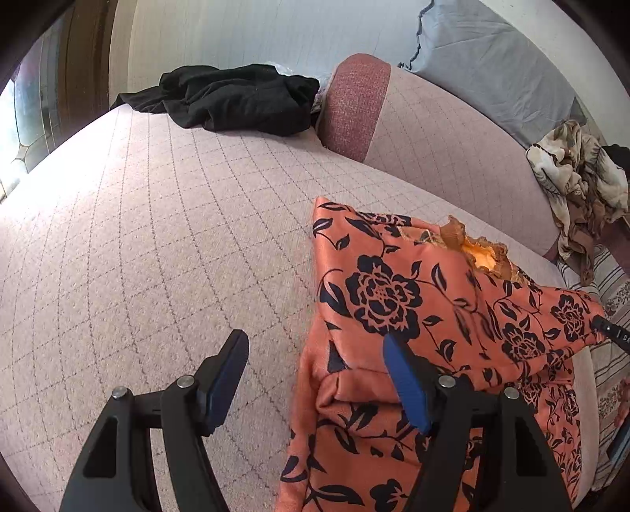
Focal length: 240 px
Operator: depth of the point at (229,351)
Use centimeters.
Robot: 9.0 cm
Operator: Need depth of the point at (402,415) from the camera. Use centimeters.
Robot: 12.8 cm
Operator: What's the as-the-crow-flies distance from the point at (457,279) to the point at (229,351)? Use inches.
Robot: 9.1 in
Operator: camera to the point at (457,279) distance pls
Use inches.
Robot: 8.9 in
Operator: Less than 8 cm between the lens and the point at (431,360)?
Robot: no
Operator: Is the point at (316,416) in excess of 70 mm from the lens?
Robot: yes
